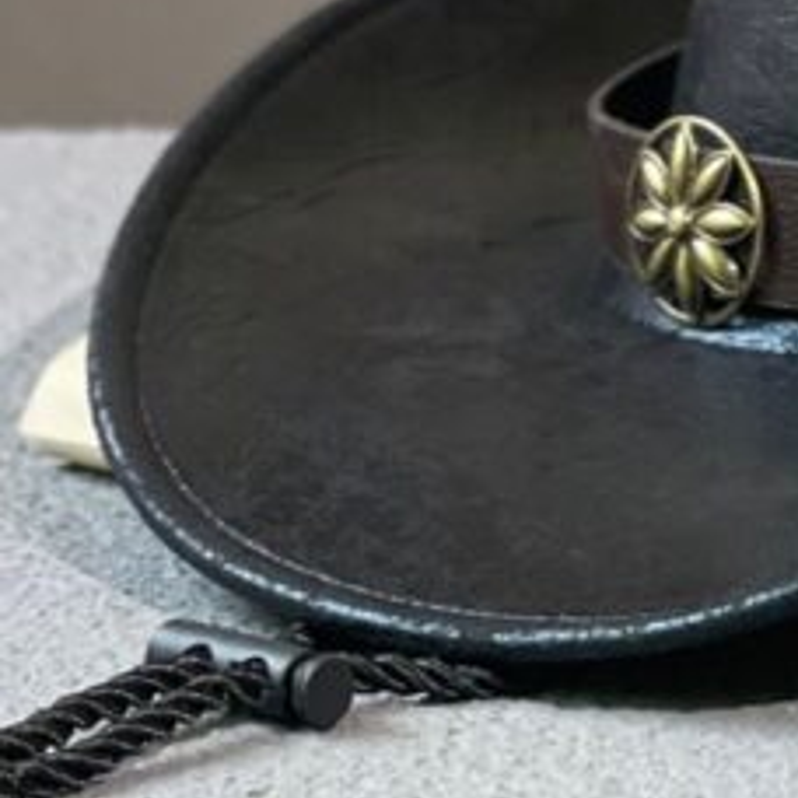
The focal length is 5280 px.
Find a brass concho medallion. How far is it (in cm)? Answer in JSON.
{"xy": [694, 222], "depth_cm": 98.8}
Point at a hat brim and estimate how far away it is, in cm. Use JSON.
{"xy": [792, 467], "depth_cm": 93.2}
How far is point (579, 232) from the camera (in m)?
1.077
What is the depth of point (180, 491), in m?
0.956
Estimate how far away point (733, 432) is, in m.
0.954
